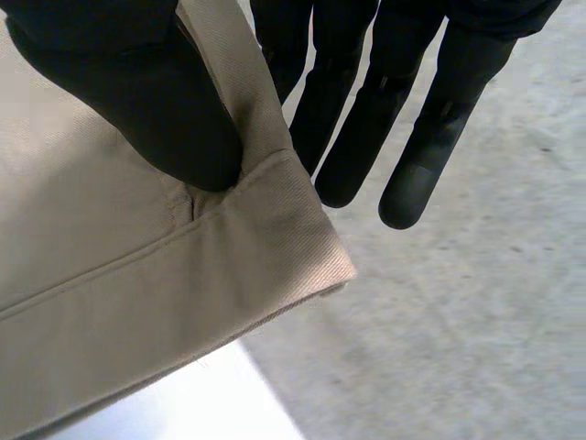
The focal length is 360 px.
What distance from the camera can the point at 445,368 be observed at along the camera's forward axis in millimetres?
537

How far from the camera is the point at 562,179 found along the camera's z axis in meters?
0.498

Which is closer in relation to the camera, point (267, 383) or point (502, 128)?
point (502, 128)

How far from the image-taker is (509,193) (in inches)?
20.35

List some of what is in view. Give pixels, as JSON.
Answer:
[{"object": "hem", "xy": [184, 285]}]

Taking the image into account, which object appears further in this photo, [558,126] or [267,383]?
[267,383]

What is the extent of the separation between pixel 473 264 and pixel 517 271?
0.058 metres

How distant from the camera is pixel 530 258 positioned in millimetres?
508

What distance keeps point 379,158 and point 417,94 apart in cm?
11.2

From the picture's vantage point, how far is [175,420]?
412 millimetres

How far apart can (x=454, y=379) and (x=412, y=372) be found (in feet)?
0.197

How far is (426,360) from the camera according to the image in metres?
0.545

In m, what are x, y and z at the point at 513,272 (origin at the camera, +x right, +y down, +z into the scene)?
(0.321, 0.080, 0.514)

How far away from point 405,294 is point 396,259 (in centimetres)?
5.5

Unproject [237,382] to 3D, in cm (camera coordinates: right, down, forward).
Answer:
(-8.0, 25.4, 55.2)

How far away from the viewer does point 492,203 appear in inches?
20.61

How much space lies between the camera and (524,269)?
510 mm
